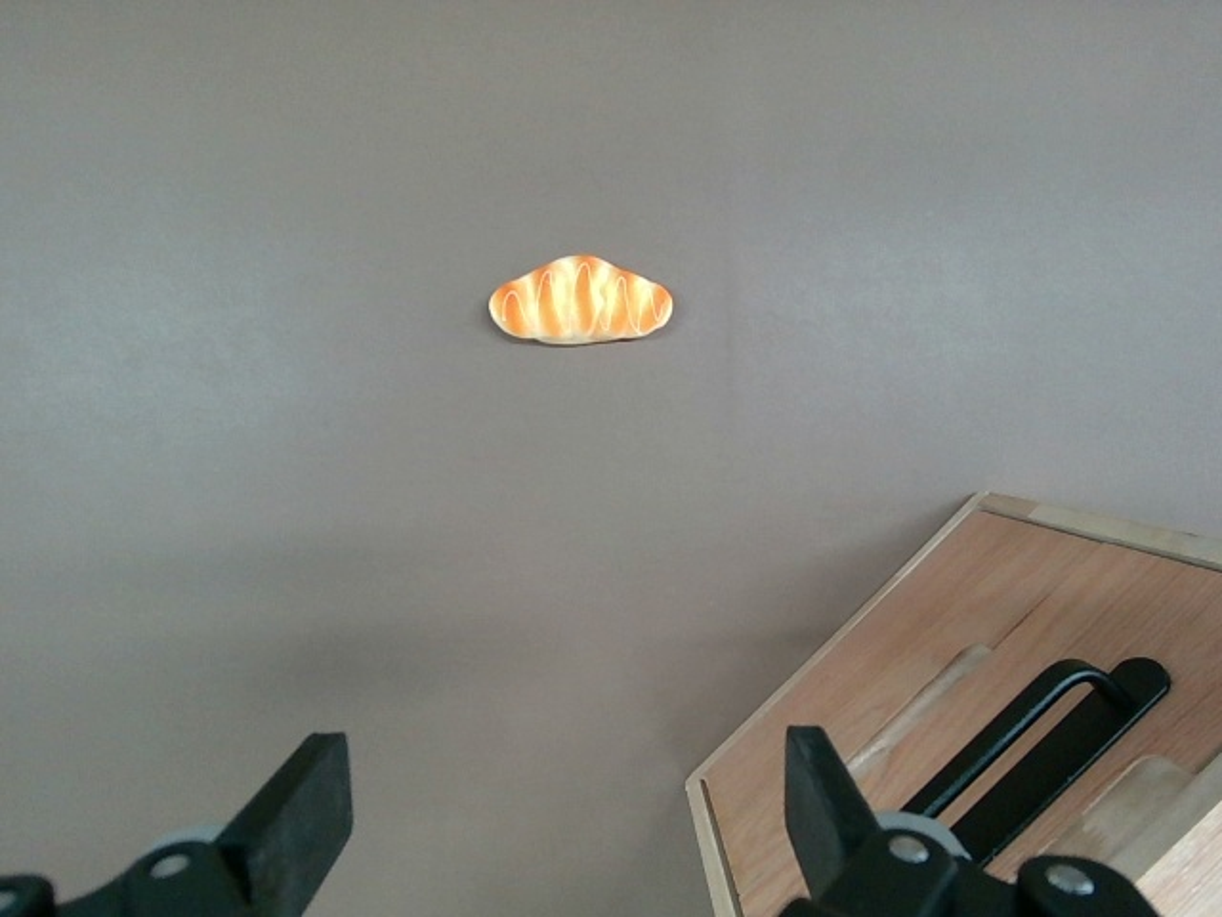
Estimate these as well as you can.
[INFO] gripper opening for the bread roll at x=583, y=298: 62 mm
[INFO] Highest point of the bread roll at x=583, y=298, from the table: 32 mm
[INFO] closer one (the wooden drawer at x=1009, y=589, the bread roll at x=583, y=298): the wooden drawer
